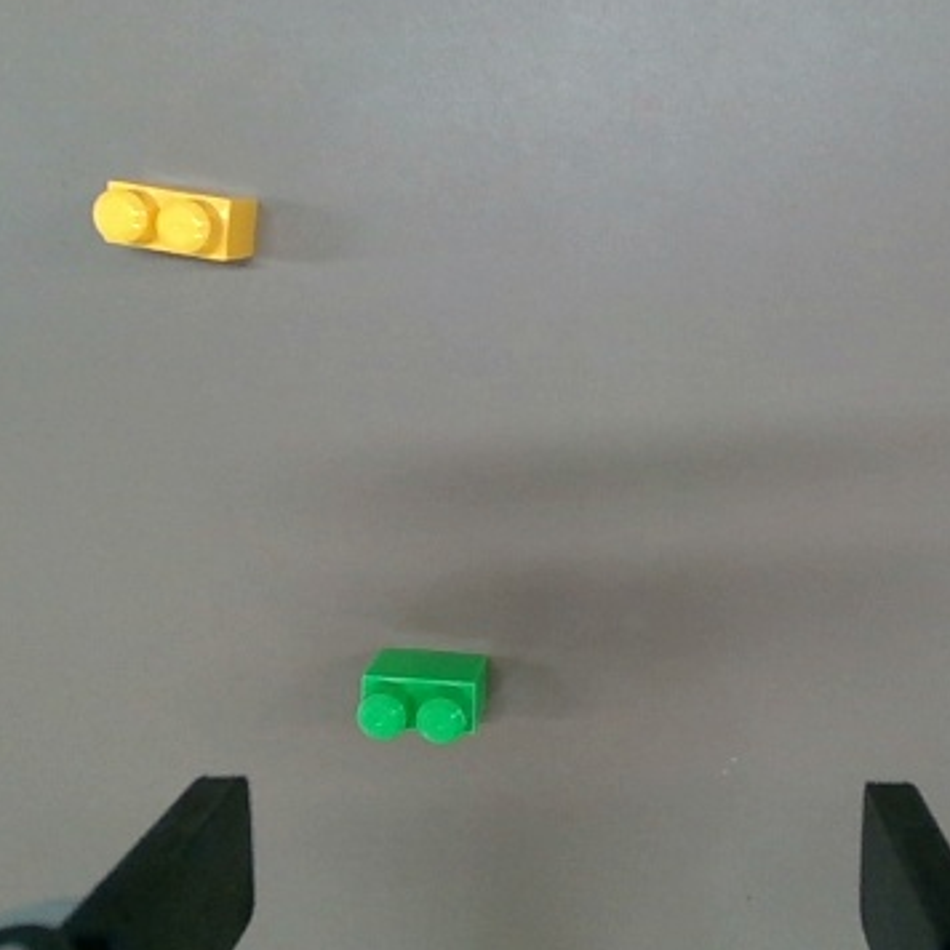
How much more forward travel do the fingers need to be level with the green two-stud brick in centimeters? -> 38 centimetres
Work out how far left or right the green two-stud brick is from the claw. (in centimeters) -> Left: 10 centimetres
